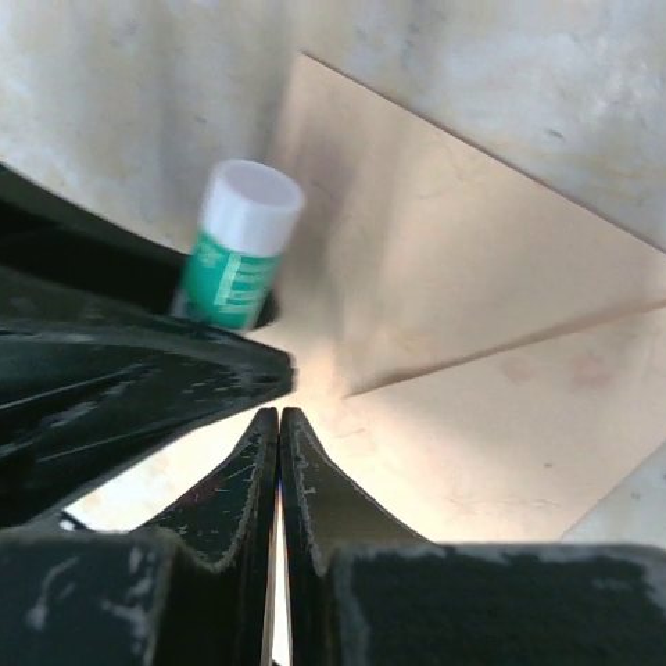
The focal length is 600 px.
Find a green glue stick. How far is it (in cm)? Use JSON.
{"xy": [254, 201], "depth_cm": 12.0}
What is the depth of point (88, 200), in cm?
20.5
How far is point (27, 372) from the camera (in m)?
0.12
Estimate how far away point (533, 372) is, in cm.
13.5
